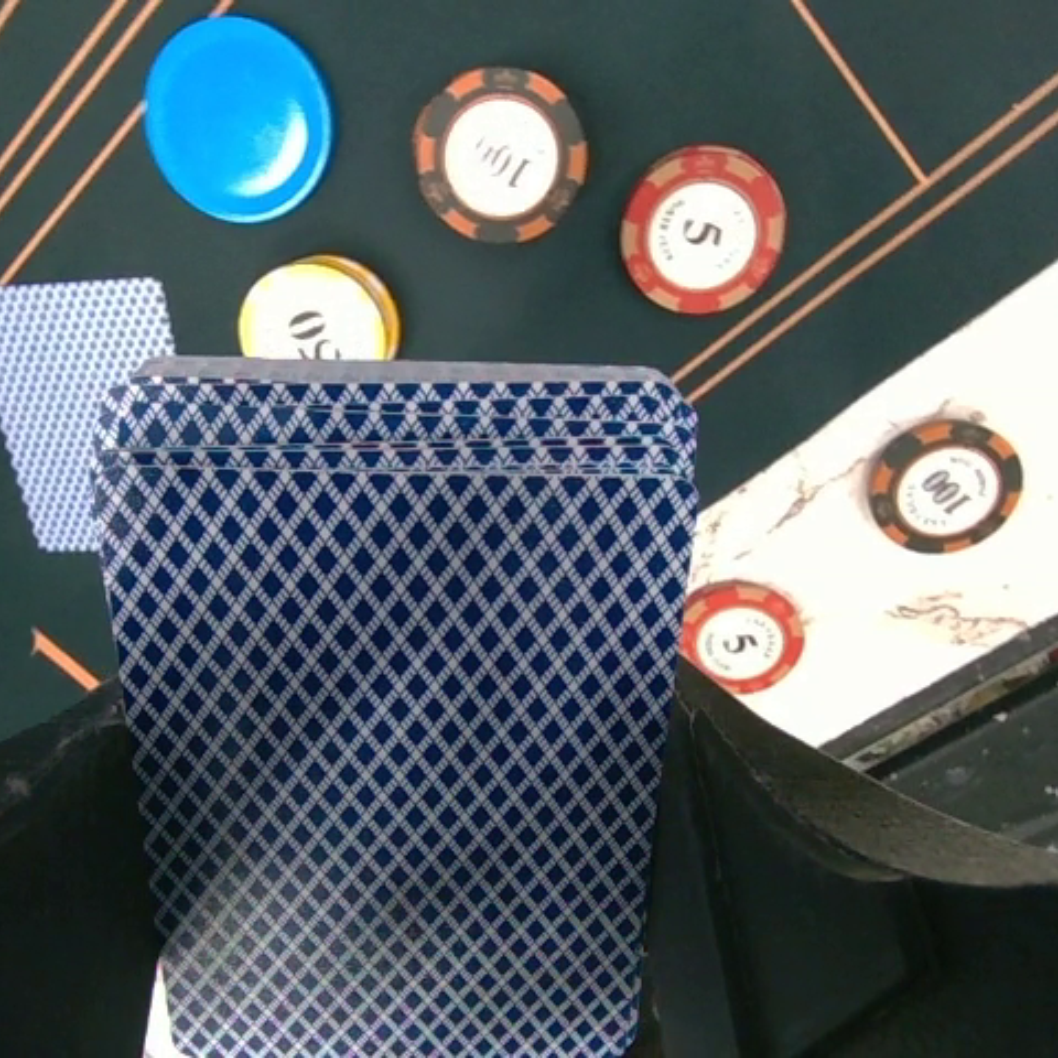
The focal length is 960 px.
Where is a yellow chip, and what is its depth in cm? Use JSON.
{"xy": [314, 318], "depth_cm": 25.8}
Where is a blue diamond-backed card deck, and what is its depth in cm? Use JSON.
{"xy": [397, 560], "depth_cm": 10.3}
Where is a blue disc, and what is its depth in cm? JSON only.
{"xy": [236, 126], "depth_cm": 24.8}
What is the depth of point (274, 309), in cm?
25.9
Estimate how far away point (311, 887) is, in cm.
11.8
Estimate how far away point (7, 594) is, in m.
0.333
